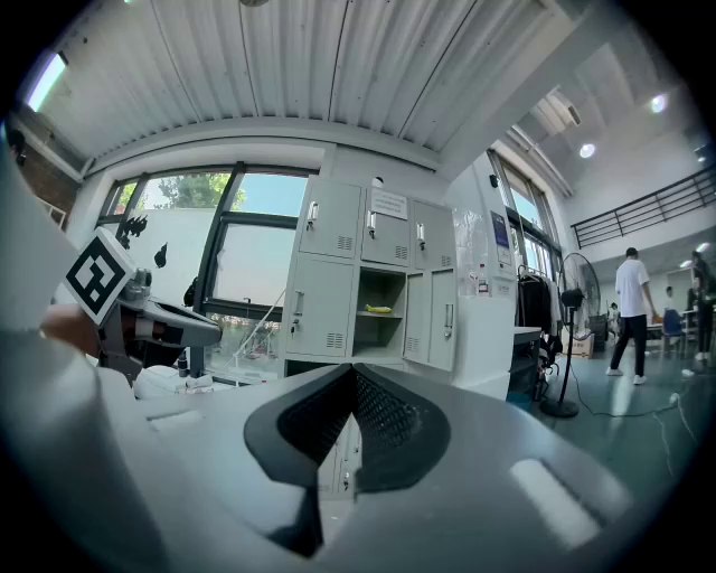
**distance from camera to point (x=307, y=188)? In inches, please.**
30.7

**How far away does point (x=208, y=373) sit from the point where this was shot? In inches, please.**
41.9

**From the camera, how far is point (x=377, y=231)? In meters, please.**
0.818

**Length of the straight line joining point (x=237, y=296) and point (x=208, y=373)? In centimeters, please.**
73.5

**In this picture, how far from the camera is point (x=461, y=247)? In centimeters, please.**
99.0

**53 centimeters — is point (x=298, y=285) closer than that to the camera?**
nope

